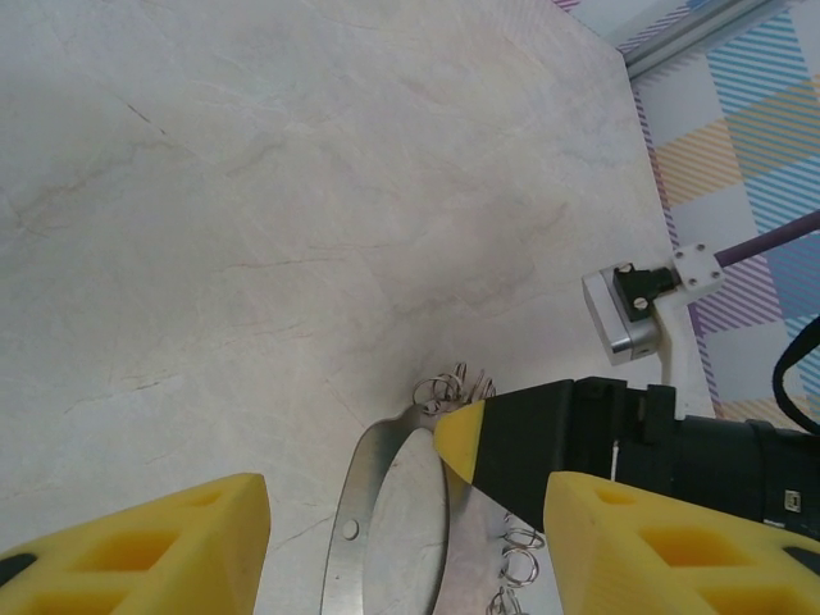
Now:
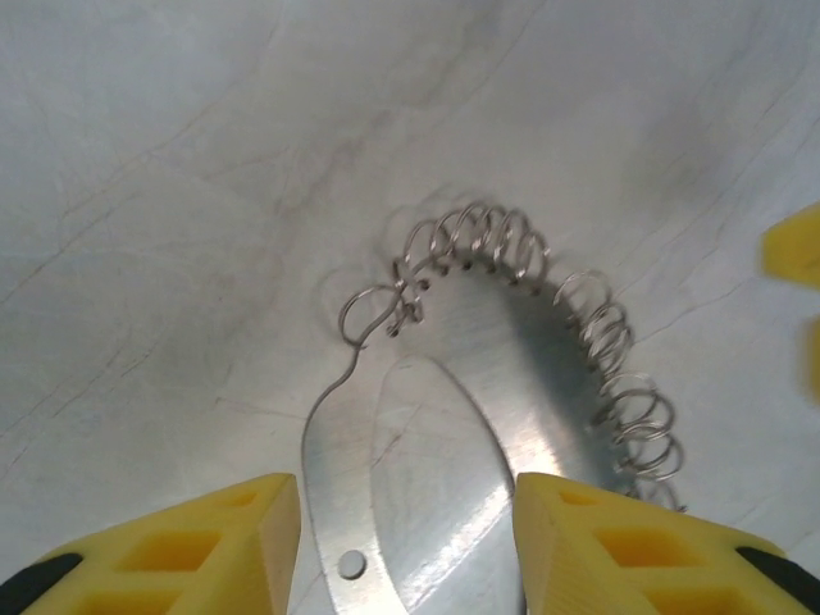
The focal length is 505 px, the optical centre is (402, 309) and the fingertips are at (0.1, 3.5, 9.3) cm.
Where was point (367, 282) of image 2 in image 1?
[415, 372]
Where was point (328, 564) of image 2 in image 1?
[339, 519]
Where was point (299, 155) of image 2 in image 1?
[413, 291]
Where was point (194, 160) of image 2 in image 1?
[371, 262]
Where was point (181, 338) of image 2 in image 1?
[326, 338]
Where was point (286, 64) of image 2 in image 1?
[424, 249]
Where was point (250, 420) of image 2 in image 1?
[337, 406]
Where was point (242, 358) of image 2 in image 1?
[347, 367]
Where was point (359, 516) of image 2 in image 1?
[365, 501]
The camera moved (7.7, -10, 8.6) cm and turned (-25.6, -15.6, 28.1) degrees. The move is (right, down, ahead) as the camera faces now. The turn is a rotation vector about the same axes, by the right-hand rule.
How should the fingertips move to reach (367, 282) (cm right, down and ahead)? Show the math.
In image 1: (415, 372)
Lens distortion: small
Without the rotation = (415, 372) rotated by (25.6, 15.6, -28.1) degrees = (531, 94)
Disparity in y = 94 − 282 = -188 px
Pixels from centre = 94 − 309 = -215 px
Depth = (focal length × move down − pixels from centre × move ahead) / disparity = (505 × (-10) − (-215) × 8.6) / (-188) = (-5050 − (-1849)) / (-188) = -3201 / (-188) = 17.0 cm
Right of the camera = (x − centre x) × depth / focal length = (367 − 402) × 17.0 / 505 = -1.2 cm
Down from the camera = (y − centre y) × depth / focal length = (282 − 309) × 17.0 / 505 = -0.9 cm
Offset = (right, down, depth) − fingertips = (-1.2, -0.9, 17.0) − (0.1, 3.5, 9.3) = (-1.3, -4.4, 7.7) cm
Between the fingers? no
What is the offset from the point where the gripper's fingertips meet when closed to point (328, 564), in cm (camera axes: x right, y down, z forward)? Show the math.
In image 1: (339, 519)
Lens distortion: small
Without the rotation = (339, 519) rotated by (25.6, 15.6, -28.1) degrees = (521, 263)
Disparity in y = 263 − 564 = -301 px
Pixels from centre = 263 − 309 = -46 px
Depth = (focal length × move down − pixels from centre × move ahead) / disparity = (505 × (-10) − (-46) × 8.6) / (-301) = (-5050 − (-395.6)) / (-301) = -4654.4 / (-301) = 15.5 cm
Right of the camera = (x − centre x) × depth / focal length = (328 − 402) × 15.5 / 505 = -2.3 cm
Down from the camera = (y − centre y) × depth / focal length = (564 − 309) × 15.5 / 505 = 7.8 cm
Offset = (right, down, depth) − fingertips = (-2.3, 7.8, 15.5) − (0.1, 3.5, 9.3) = (-2.4, 4.3, 6.2) cm
Between the fingers? no
